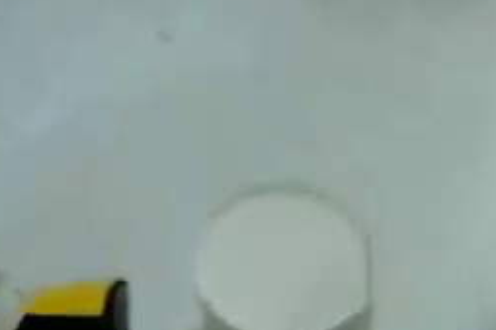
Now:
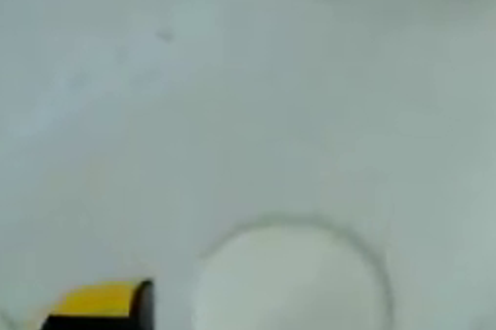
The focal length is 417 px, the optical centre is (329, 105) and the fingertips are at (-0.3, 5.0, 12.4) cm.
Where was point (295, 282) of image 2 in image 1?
[295, 246]
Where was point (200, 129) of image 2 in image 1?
[198, 123]
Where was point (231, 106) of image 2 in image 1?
[228, 101]
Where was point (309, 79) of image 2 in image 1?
[304, 75]
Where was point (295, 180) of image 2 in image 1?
[289, 170]
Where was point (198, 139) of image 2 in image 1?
[196, 132]
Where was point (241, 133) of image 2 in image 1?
[237, 127]
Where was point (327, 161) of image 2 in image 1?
[320, 152]
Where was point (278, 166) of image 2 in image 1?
[272, 157]
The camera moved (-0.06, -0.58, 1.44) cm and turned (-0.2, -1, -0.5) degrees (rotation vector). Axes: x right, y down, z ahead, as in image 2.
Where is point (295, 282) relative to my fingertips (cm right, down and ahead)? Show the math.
Same point in image 1: (295, 246)
Lens distortion: too large to triangulate
Depth by eye ≈ 10.0 cm
Right of the camera ≈ -0.9 cm
Down from the camera ≈ 4.5 cm
Offset = (right, down, depth) − fingertips = (-0.9, 4.5, 10.0) − (-0.3, 5.0, 12.4) = (-0.6, -0.5, -2.4) cm
Would closing now pinch that exact spot? yes
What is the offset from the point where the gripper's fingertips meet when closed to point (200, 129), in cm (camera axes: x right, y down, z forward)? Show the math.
Same point in image 1: (198, 123)
Lens distortion: small
With the camera's turn undone = (198, 123) rotated by (0.2, 1, 0.5) degrees = (206, 120)
Parallax in y = 120 − 129 = -9 px, too small to triangulate
Depth by eye ≈ 25.4 cm
Right of the camera ≈ -8.2 cm
Down from the camera ≈ 1.5 cm
Offset = (right, down, depth) − fingertips = (-8.2, 1.5, 25.4) − (-0.3, 5.0, 12.4) = (-7.9, -3.5, 13.0) cm
Would closing now pinch that exact spot? no
